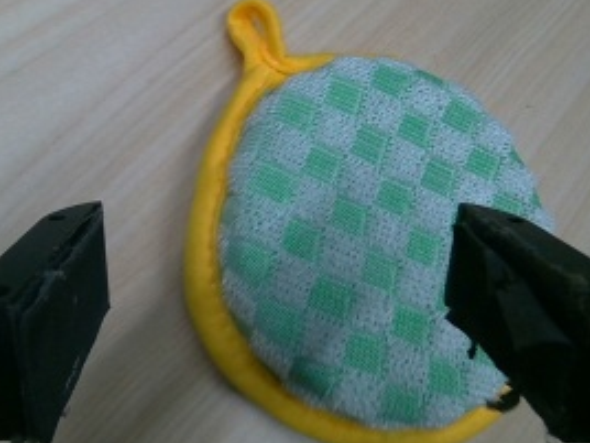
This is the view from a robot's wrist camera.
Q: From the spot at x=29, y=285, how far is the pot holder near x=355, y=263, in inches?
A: 3.7 inches
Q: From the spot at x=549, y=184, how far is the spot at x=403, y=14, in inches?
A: 3.5 inches
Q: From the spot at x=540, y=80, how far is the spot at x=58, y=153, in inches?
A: 7.5 inches
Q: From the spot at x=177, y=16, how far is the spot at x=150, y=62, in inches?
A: 0.8 inches
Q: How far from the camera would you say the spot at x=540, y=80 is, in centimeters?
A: 20.9 centimeters
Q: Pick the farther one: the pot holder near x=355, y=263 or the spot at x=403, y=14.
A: the spot at x=403, y=14
